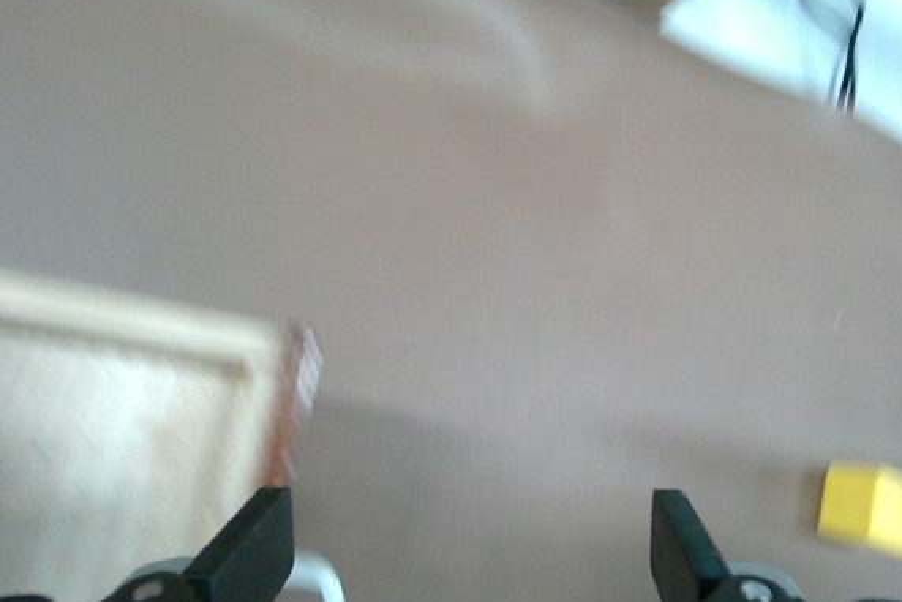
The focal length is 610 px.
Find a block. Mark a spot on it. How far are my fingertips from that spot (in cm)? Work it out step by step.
Where the fingertips would meet: pixel (472, 521), depth ≈ 16.4 cm
Block: pixel (872, 503), depth ≈ 44.0 cm
Forward = object depth − fingertip depth = 44.0 − 16.4 = 27.6 cm
Right of the fingertips ≈ 27.3 cm
Down from the fingertips ≈ 9.2 cm
Distance = √(forward² + right² + down²) = √(27.6² + 27.3² + 9.2²) = 39.9 cm
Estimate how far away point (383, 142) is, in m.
0.42
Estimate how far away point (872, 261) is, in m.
0.55
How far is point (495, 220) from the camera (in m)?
0.44
